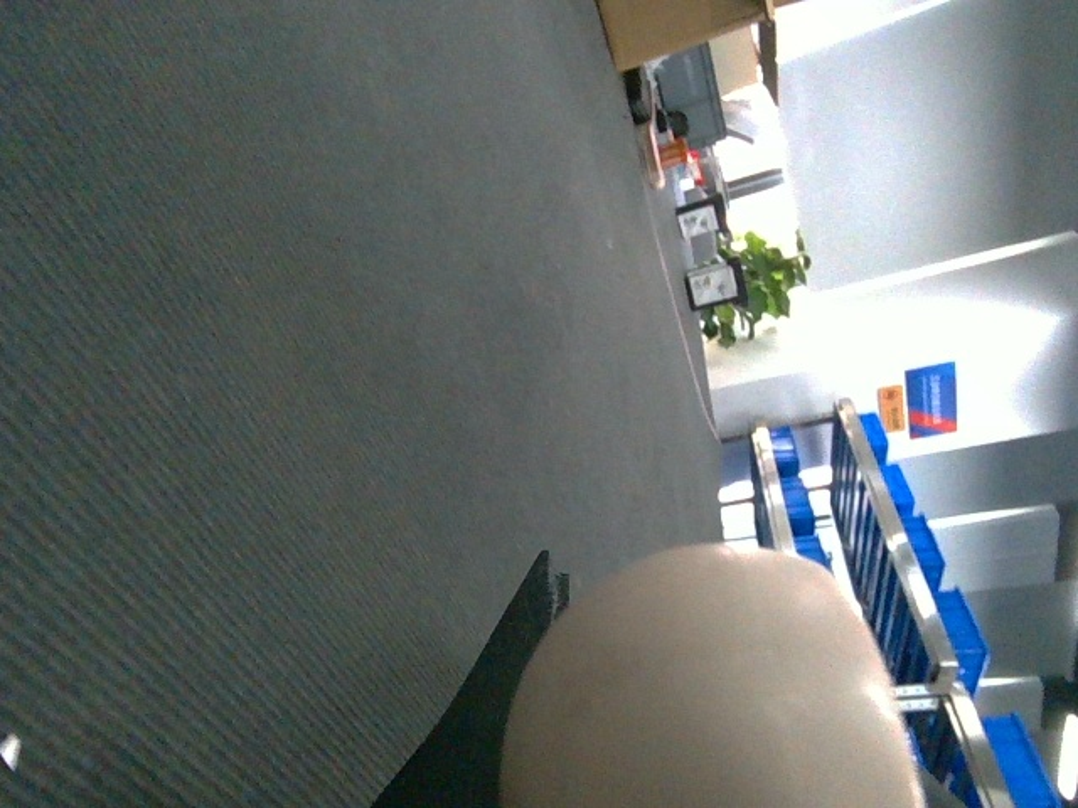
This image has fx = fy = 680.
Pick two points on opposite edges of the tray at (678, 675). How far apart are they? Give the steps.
Real size: about 4.1 cm
Endpoints: (524, 675), (888, 675)
Size in pixels = 888 - 524 = 364 px
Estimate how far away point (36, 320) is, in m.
0.12
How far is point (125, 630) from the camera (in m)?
0.12
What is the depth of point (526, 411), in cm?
34.4
